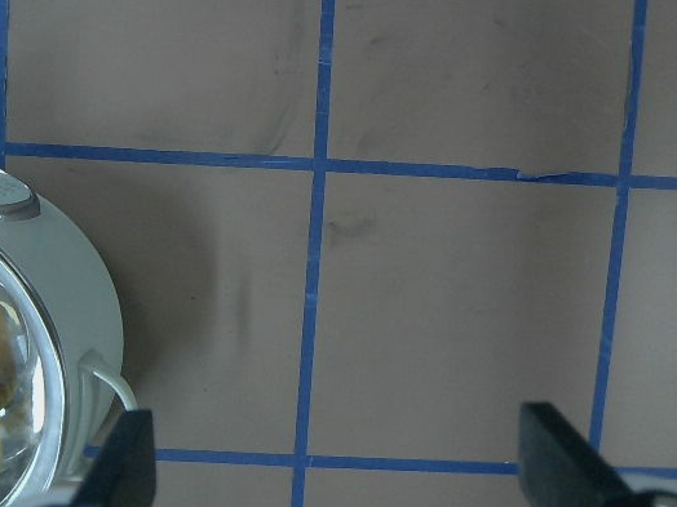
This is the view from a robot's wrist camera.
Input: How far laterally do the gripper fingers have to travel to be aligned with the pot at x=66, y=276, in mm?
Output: 151 millimetres to the left.
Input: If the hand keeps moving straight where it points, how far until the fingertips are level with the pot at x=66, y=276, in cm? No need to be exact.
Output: 22 centimetres.
